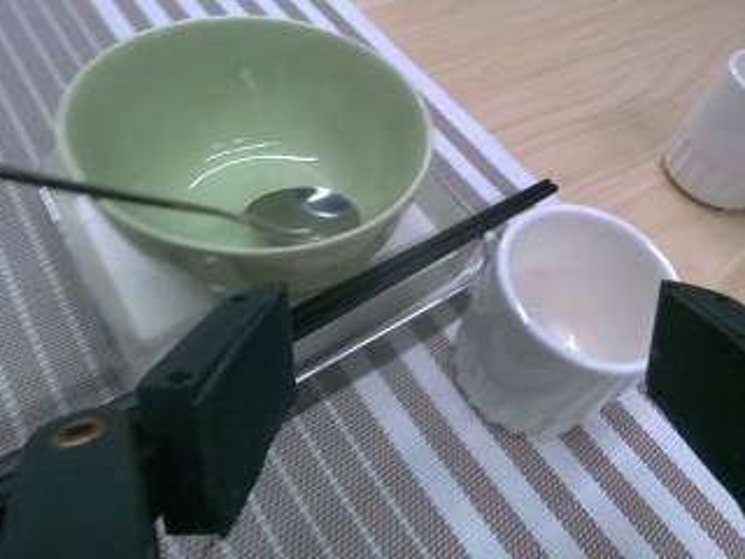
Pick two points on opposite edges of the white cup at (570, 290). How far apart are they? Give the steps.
Physical size ≈ 8.7 cm
Opposite edges: (525, 433), (596, 211)
Size in the image = √((596 - 525)² + (433 - 211)²) = 233 px
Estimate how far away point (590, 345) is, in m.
0.21
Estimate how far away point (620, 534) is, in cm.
18.4
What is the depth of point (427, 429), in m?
0.19
